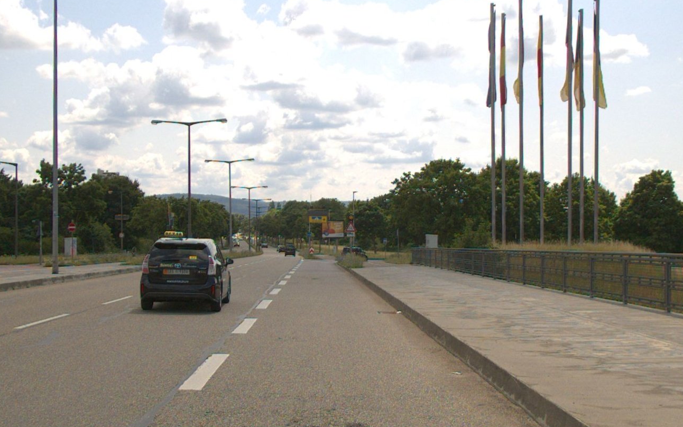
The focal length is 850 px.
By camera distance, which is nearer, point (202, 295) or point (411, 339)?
point (411, 339)

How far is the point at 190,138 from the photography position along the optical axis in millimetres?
63491

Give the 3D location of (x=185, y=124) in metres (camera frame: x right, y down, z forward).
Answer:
(-11.57, -6.29, 63.31)

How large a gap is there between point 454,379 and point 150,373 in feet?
11.1

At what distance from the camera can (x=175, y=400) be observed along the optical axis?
7.88m

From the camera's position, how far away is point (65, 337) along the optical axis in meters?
12.7

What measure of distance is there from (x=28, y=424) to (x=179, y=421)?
1.19 meters

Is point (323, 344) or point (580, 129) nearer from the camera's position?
point (323, 344)

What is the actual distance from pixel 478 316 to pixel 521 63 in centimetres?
5516

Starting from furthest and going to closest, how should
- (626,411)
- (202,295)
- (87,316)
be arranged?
(202,295) → (87,316) → (626,411)

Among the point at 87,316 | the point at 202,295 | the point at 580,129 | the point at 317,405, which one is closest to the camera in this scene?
the point at 317,405

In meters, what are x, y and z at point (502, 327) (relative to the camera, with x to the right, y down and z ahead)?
(2.44, 1.65, 12.94)

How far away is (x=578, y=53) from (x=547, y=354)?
65889 millimetres

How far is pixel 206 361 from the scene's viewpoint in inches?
410

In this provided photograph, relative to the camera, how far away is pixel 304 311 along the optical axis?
1857cm

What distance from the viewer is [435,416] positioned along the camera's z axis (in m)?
7.41

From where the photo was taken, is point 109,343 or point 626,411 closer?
point 626,411

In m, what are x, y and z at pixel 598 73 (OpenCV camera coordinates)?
(20.59, -10.65, 69.05)

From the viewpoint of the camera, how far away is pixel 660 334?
11.8 m

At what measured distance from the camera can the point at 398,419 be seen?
286 inches

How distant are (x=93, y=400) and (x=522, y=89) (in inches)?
2469

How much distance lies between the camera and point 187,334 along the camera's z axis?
13547 millimetres

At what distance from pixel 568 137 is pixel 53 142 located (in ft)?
147
